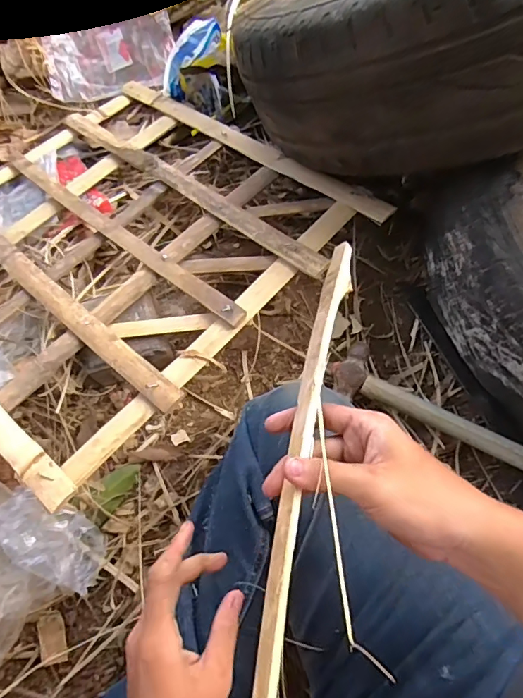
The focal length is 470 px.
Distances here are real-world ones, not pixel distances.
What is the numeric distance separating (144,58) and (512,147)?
674 millimetres

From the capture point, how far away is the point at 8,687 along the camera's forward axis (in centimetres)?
51.2

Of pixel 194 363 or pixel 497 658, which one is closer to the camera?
pixel 497 658

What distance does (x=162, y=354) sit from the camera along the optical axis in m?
0.581

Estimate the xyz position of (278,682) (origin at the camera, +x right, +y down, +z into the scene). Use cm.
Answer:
(0.9, 17.9, 25.5)

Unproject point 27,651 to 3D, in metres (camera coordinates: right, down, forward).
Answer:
(-0.263, 0.340, 0.534)

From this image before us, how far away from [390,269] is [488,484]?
0.997 feet

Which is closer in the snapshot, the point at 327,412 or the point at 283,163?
the point at 327,412

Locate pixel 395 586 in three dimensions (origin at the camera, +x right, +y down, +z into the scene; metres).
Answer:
(0.111, 0.196, 0.391)

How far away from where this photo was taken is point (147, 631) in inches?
11.96

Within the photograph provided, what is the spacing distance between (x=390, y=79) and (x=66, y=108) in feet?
2.124

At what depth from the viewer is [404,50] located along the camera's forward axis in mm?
406

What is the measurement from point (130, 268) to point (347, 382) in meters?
0.351

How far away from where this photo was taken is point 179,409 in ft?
1.972

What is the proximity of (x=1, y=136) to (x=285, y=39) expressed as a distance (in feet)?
1.923

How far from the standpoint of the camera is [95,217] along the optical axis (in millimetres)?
648

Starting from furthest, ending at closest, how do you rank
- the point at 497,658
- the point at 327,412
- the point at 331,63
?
the point at 331,63
the point at 497,658
the point at 327,412

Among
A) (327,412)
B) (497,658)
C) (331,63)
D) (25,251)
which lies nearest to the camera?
(327,412)

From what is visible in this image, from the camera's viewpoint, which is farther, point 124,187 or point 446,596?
point 124,187

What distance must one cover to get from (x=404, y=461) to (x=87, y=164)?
726 millimetres

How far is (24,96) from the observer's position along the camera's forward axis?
82.5 cm

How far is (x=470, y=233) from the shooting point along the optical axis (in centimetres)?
48.1

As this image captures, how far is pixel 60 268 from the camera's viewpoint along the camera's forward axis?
2.068 feet
